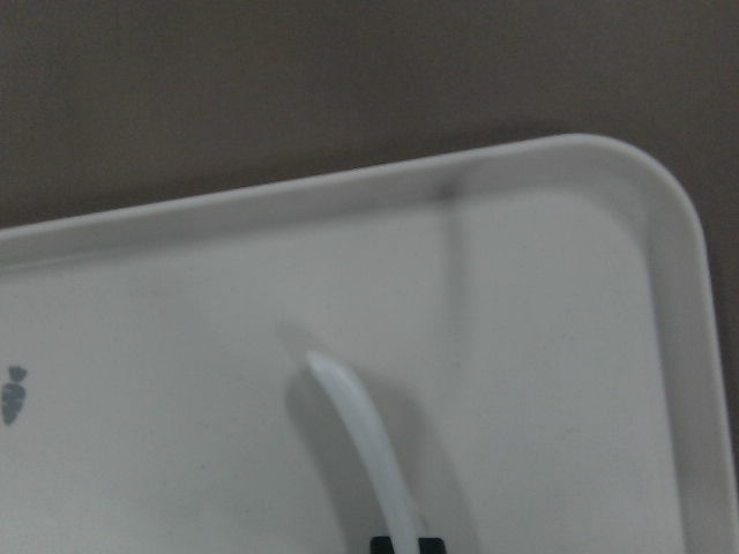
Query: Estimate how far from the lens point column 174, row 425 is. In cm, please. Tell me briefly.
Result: I'd say 15.6 cm.
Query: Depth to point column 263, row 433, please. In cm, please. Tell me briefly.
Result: Looks like 15.6 cm.
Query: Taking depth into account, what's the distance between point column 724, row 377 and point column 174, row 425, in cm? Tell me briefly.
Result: Roughly 16.2 cm in a straight line.
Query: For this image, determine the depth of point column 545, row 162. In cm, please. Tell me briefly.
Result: Close to 14.9 cm.
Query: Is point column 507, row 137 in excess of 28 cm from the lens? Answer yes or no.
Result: no
